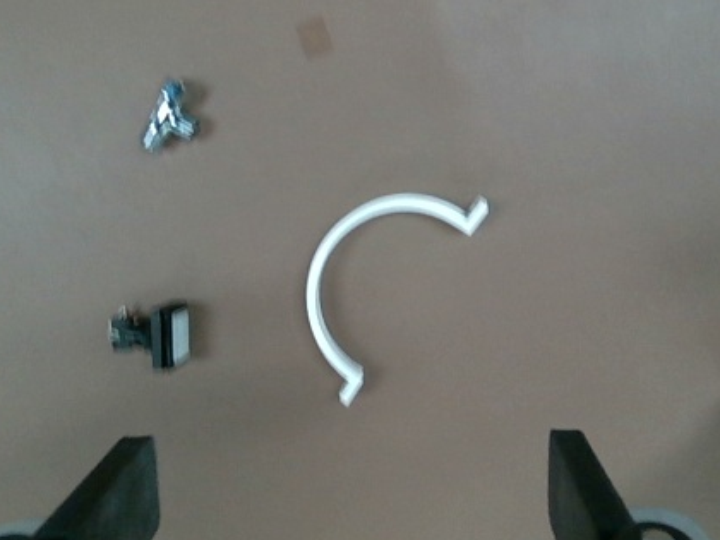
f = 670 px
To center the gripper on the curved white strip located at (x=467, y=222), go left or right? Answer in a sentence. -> The answer is right.
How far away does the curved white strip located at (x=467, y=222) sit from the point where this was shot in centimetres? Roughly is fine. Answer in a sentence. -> The camera is 53 cm from the curved white strip located at (x=467, y=222).
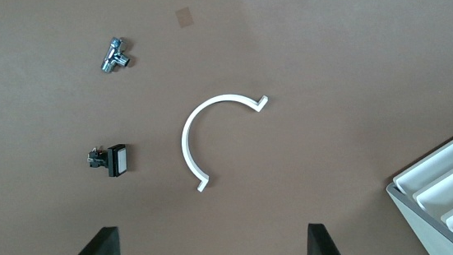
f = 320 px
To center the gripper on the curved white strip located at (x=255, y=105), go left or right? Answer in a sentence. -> The answer is right.
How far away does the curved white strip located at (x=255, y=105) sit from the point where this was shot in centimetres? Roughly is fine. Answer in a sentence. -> The camera is 53 cm from the curved white strip located at (x=255, y=105).
